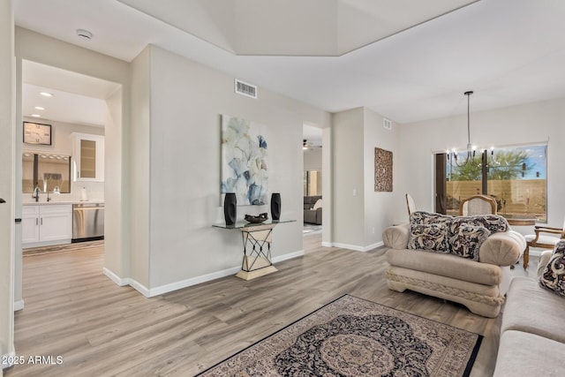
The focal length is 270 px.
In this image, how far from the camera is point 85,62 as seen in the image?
301 centimetres

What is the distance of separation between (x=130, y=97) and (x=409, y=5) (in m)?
3.20

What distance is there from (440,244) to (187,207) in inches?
113

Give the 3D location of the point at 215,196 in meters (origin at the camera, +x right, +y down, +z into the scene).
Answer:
(-0.86, 0.10, 3.56)

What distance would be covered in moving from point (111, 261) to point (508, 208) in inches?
270

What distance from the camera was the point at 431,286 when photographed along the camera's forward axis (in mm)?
2846

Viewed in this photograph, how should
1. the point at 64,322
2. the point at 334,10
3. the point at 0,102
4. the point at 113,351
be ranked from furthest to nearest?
1. the point at 334,10
2. the point at 64,322
3. the point at 113,351
4. the point at 0,102

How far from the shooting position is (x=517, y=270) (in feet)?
12.8

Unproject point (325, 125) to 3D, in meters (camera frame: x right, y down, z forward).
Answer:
(0.86, -1.26, 5.52)

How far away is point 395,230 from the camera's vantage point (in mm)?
3180

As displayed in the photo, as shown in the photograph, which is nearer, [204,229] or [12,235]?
[12,235]

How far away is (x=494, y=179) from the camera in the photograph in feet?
18.0

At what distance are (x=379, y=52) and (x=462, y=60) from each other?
1.06 meters

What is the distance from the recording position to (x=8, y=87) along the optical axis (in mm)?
1675

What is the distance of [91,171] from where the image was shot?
629cm

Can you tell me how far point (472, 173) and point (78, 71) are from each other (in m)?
6.83

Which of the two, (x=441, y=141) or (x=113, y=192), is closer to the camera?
(x=113, y=192)

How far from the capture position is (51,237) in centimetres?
544

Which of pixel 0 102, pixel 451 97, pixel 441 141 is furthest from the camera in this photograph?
pixel 441 141

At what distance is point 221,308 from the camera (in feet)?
8.77

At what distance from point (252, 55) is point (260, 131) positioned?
1.14m

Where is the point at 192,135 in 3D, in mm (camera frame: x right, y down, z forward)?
(-1087, -643, 3332)

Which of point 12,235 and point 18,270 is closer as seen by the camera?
point 12,235
